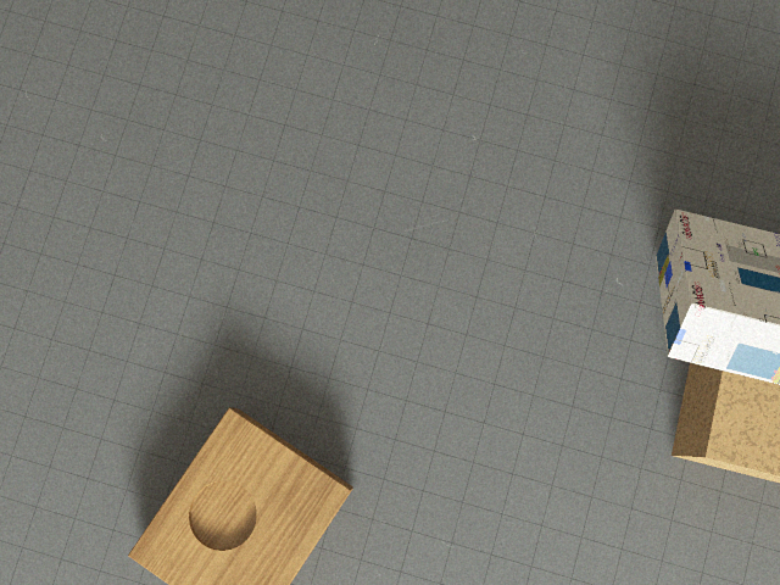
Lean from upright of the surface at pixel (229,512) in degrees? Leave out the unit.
90
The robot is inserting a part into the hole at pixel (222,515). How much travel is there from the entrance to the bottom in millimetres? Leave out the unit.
5
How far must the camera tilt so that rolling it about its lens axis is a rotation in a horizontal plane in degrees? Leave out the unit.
9
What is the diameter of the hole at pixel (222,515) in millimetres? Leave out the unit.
32
